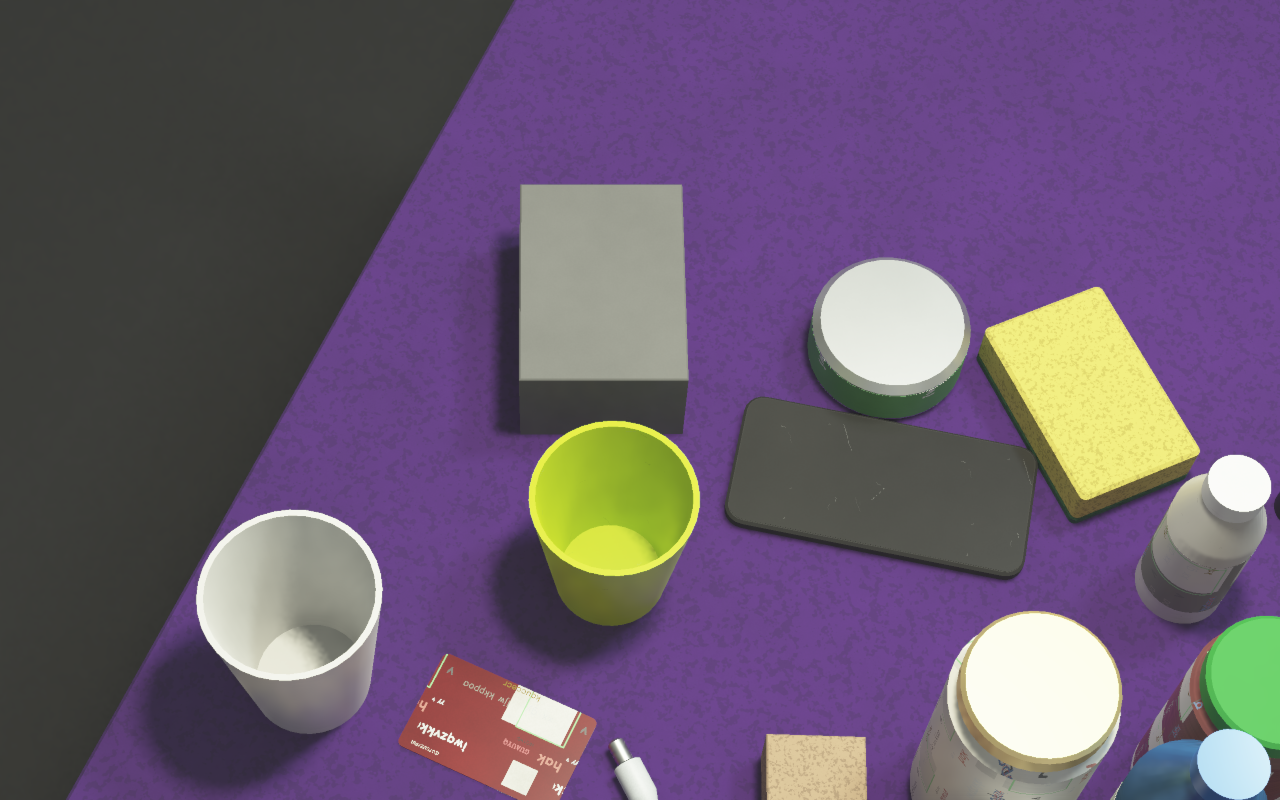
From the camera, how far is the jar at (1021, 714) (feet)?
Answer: Maybe 3.3 ft.
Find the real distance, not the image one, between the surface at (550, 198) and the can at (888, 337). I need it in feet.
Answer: About 0.6 ft.
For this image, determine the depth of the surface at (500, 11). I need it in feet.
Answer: 8.0 ft.
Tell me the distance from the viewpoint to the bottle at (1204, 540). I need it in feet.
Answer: It's roughly 3.7 ft from the lens.
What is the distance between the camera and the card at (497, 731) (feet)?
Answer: Estimated at 3.8 ft.
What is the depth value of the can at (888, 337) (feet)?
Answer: I'd say 4.0 ft.
